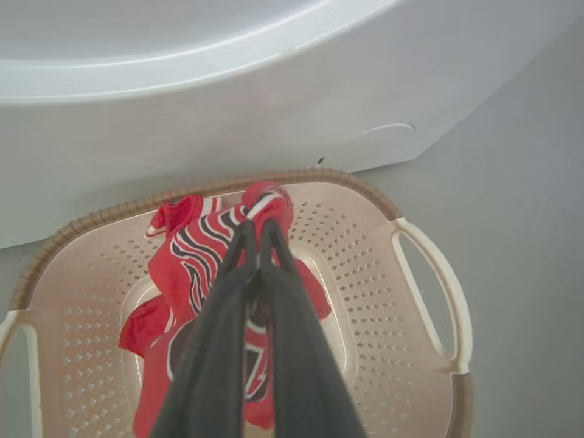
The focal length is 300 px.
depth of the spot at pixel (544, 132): 538 mm.
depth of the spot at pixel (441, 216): 453 mm.
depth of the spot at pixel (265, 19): 166 mm.
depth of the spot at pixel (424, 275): 409 mm.
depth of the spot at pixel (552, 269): 449 mm.
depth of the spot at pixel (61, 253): 210 mm.
